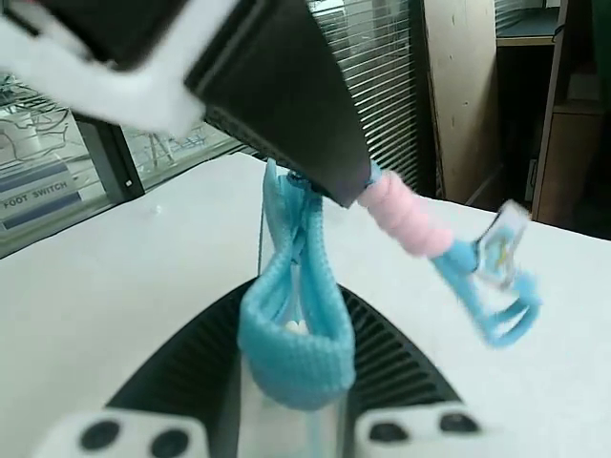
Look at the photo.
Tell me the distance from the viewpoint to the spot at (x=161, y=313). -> 32.3 cm.
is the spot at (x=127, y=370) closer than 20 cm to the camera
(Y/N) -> N.
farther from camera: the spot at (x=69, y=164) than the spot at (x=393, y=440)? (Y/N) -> Y.
